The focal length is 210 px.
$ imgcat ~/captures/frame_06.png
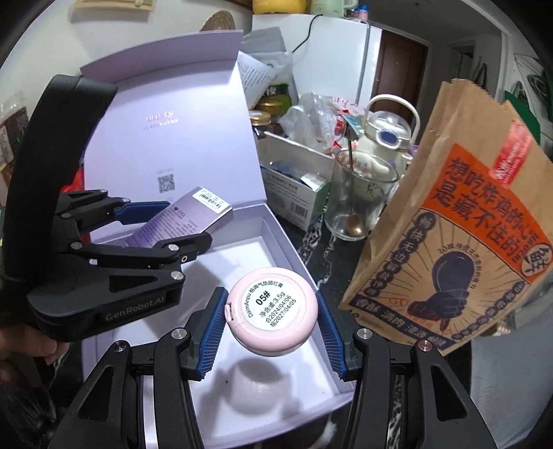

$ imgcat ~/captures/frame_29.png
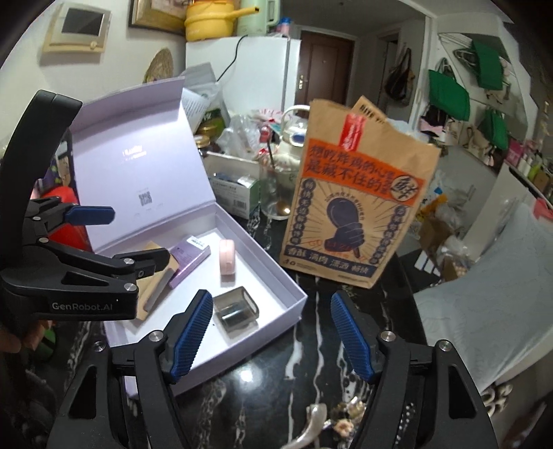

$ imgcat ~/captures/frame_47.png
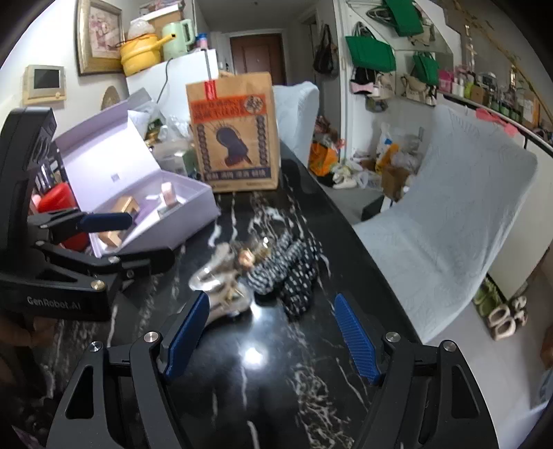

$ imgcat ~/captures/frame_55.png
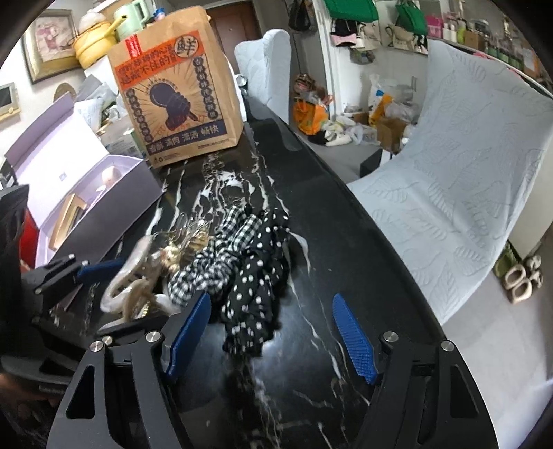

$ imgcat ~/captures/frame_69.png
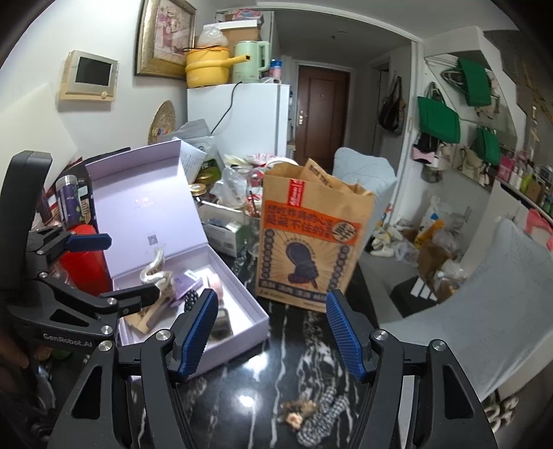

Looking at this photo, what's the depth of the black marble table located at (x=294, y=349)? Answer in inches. Roughly 12.0in.
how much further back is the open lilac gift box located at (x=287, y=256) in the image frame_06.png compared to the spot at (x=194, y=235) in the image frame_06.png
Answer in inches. Roughly 2.7in.
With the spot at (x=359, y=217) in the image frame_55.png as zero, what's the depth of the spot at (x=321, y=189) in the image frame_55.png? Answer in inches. The spot at (x=321, y=189) in the image frame_55.png is farther by 1.2in.
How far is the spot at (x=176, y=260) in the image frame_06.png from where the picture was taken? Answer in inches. 4.8in from the camera.
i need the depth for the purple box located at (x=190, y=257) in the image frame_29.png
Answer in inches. About 11.9in from the camera.
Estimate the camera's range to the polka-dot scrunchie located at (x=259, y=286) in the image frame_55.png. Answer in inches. The camera is 5.0in from the polka-dot scrunchie located at (x=259, y=286) in the image frame_55.png.
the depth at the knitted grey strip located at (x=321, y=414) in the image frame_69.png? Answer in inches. Close to 8.1in.
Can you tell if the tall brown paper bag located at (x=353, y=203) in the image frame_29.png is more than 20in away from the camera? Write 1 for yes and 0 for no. 0
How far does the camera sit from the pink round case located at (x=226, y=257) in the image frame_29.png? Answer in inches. Its depth is about 10.7in.
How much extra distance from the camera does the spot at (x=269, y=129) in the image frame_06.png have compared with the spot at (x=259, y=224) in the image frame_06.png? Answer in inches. 3.3in more distance.
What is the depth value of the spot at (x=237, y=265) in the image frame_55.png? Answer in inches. The camera is 5.6in from the spot at (x=237, y=265) in the image frame_55.png.
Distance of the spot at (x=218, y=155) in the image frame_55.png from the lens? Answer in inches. Estimated at 11.4in.
